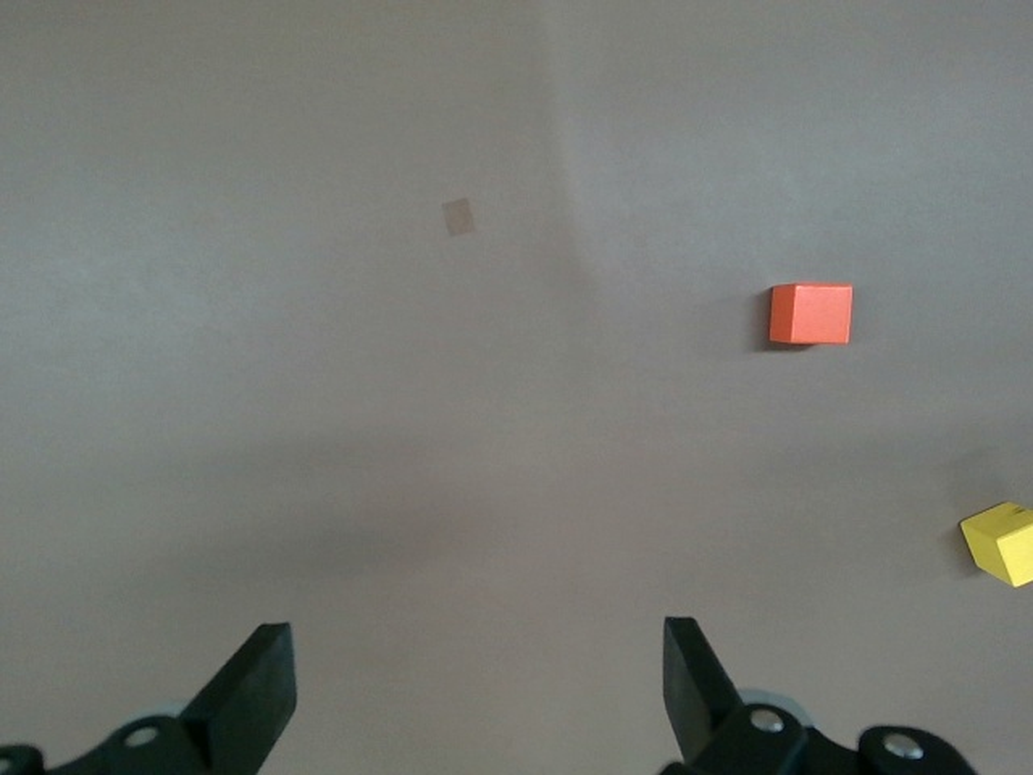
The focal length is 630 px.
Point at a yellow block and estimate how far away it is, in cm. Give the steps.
Position in the image: (998, 533)
Edges: (996, 506), (996, 577)
Span in pixels = 577 − 506 = 71 px
Actual span ≈ 6.4 cm
Distance = focal length × actual span / span in pixels = 630 × 6.4 / 71 = 56.8 cm
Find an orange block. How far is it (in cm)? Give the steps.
Position in the image: (809, 310)
Edges: (811, 283), (811, 343)
Span in pixels = 343 − 283 = 60 px
Actual span ≈ 4.9 cm
Distance = focal length × actual span / span in pixels = 630 × 4.9 / 60 = 51.5 cm
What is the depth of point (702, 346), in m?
0.56
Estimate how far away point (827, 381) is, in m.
0.56
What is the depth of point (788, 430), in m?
0.57
